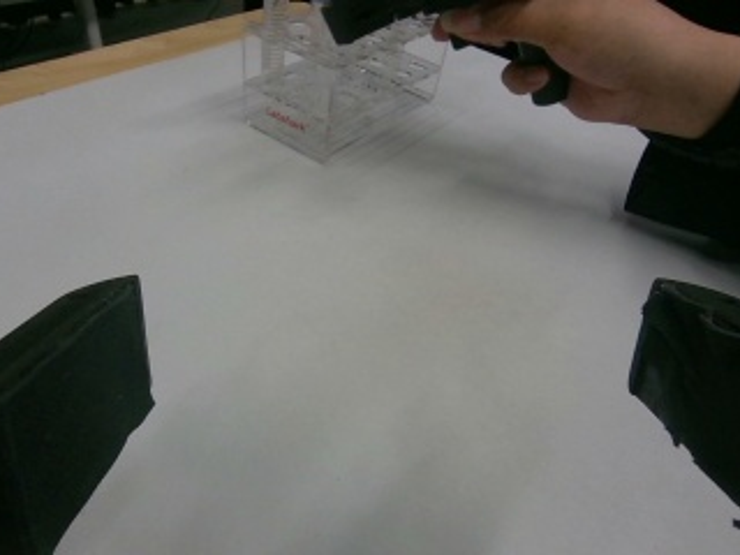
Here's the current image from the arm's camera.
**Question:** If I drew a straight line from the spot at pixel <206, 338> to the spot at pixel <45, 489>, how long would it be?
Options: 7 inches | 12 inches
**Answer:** 7 inches

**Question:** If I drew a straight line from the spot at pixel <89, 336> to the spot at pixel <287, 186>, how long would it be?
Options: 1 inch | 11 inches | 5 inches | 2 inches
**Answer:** 11 inches

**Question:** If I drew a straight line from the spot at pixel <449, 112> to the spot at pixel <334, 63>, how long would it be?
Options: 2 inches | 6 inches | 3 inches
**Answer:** 6 inches

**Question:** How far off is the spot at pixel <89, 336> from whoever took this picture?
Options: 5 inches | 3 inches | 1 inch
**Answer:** 3 inches

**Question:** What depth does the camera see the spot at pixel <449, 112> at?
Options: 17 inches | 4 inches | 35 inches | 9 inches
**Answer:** 17 inches

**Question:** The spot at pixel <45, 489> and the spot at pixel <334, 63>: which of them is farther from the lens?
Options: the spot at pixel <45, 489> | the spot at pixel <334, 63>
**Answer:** the spot at pixel <334, 63>

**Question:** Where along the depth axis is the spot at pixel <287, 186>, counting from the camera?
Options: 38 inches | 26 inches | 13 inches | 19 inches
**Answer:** 13 inches

